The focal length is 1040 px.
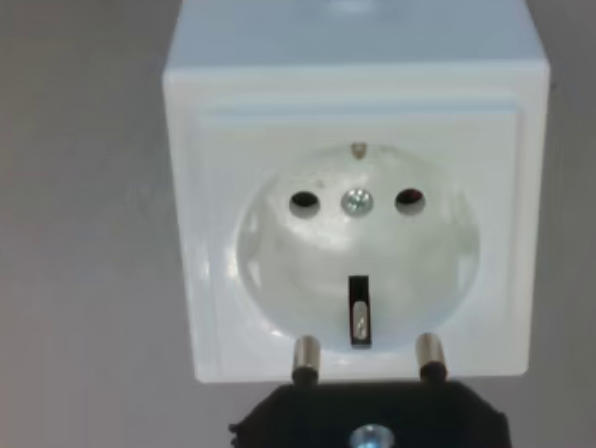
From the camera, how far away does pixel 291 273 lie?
188mm

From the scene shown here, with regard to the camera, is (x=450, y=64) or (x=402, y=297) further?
(x=402, y=297)

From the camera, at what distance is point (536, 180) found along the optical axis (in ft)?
0.540

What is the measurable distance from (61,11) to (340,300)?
0.079m

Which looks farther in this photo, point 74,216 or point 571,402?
point 571,402

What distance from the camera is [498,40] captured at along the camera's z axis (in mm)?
166

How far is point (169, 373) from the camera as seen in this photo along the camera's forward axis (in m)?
0.246

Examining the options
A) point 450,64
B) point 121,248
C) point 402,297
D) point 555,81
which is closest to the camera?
point 450,64

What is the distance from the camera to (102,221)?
22.8 centimetres

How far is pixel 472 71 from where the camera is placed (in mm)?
159

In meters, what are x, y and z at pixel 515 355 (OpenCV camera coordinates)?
(0.038, 0.023, 0.181)

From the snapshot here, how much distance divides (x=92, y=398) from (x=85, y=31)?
90 mm

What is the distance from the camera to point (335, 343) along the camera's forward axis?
18.1 cm

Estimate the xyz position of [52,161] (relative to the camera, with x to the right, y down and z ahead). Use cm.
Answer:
(-5.1, -1.3, 22.1)

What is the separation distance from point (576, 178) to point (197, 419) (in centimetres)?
10.6

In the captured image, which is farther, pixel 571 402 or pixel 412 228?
pixel 571 402

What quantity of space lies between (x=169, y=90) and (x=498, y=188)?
0.176 feet

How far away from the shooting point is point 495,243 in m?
0.169

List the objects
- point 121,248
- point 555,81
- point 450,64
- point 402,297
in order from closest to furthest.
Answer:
1. point 450,64
2. point 402,297
3. point 555,81
4. point 121,248

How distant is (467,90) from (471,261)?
1.20 inches

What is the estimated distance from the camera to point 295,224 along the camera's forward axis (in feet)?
0.618

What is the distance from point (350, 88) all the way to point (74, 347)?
11.4 centimetres

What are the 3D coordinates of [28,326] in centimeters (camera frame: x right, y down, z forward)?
(-6.1, 2.3, 24.1)
